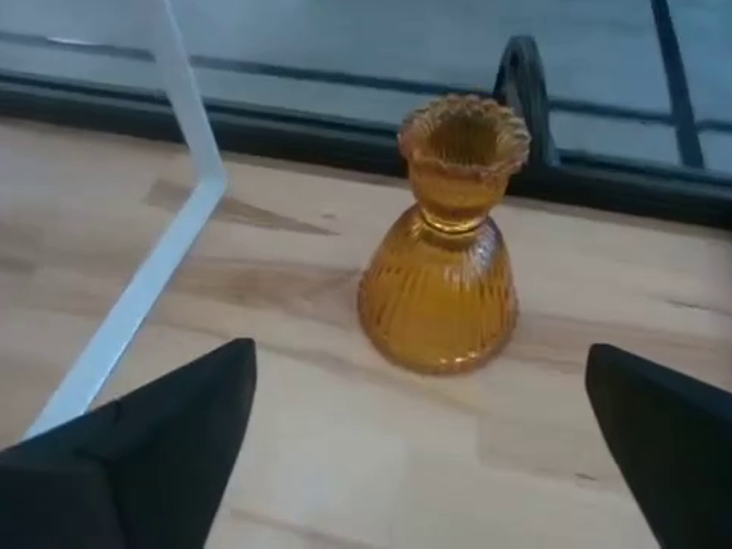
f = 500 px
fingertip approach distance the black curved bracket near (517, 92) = 17.6 cm
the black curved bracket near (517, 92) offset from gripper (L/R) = 6.1 cm right
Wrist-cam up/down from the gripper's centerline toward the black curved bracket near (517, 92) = Up
